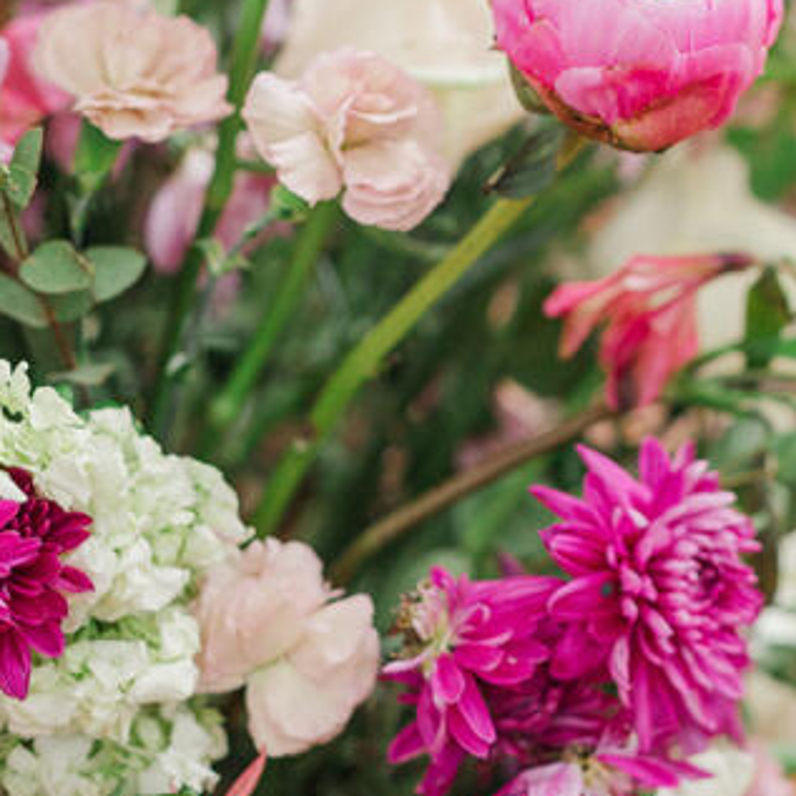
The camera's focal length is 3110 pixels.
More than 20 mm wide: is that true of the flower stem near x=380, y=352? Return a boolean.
false
